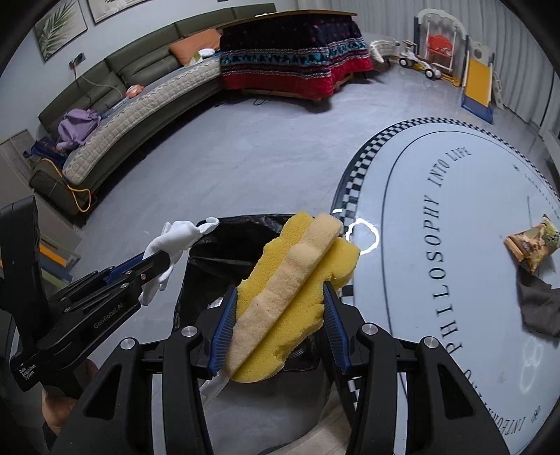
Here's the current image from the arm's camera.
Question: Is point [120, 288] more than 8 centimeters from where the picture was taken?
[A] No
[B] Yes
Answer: B

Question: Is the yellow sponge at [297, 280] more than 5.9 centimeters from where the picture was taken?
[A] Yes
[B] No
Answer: A

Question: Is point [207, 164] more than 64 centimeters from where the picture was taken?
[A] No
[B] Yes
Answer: B

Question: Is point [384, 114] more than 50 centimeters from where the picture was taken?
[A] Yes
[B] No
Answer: A

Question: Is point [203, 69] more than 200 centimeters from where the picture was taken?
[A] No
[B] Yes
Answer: A

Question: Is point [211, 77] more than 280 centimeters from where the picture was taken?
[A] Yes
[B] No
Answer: B

